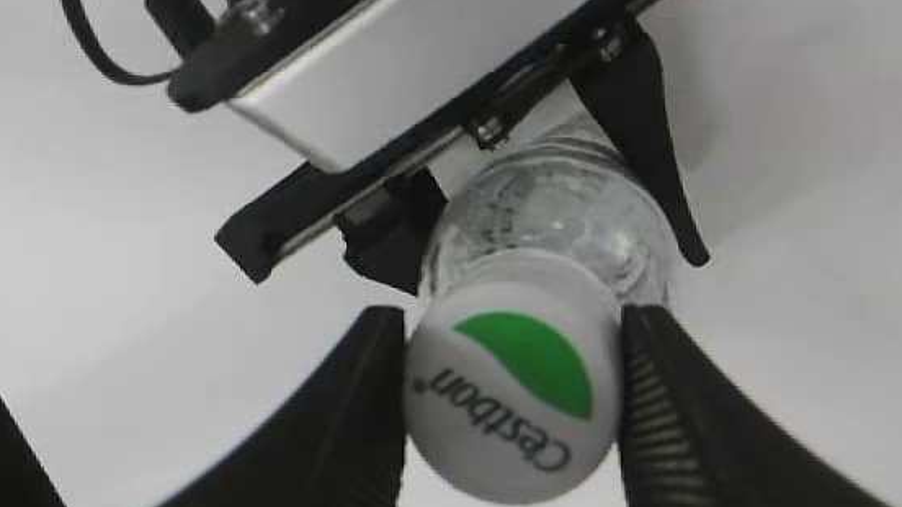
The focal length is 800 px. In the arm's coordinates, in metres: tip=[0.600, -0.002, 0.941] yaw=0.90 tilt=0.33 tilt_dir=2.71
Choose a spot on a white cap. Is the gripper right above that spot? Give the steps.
White cap: at (512, 401)
Where the gripper would land: (515, 367)
Gap right in the image ≈ 0.000 m
Gap up in the image ≈ -0.002 m
Image right, in the arm's axes = (cos(yaw), sin(yaw)) = (cos(0.90), sin(0.90)) = (0.622, 0.783)
Image up, in the arm's axes = (-sin(yaw), cos(yaw)) = (-0.783, 0.622)
Move = gap right * image right + gap up * image up = 0.000 * (0.622, 0.783) + (-0.002) * (-0.783, 0.622) = (0.002, -0.001) m
New position = tip + move = (0.600, -0.002) + (0.002, -0.001) = (0.602, -0.003) m
Distance to move = sqrt(0.002^2 + (-0.001)^2) = 0.002 m
Lined up (within 0.02 m)? 0.002 < 0.02, so yes
